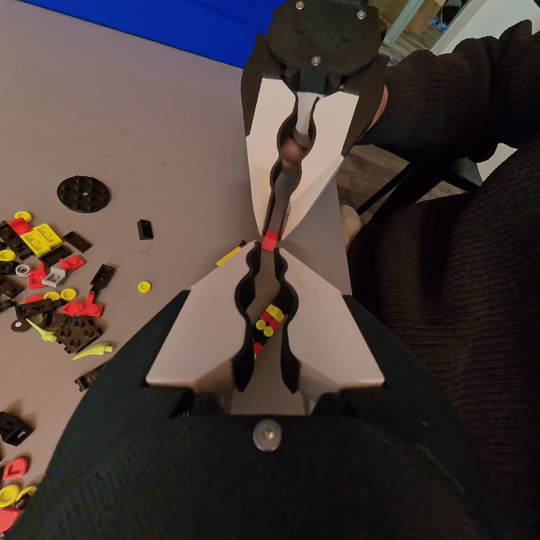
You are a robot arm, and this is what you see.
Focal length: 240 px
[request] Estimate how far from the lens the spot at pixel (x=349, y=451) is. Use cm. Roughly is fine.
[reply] 5 cm
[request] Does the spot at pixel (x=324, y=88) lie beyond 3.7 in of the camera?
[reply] yes
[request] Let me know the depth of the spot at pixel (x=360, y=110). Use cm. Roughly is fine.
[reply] 15 cm
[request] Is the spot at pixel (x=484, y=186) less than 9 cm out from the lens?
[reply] no
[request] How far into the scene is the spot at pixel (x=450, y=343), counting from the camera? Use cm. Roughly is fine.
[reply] 18 cm
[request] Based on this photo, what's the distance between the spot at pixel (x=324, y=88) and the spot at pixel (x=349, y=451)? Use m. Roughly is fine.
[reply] 0.20 m
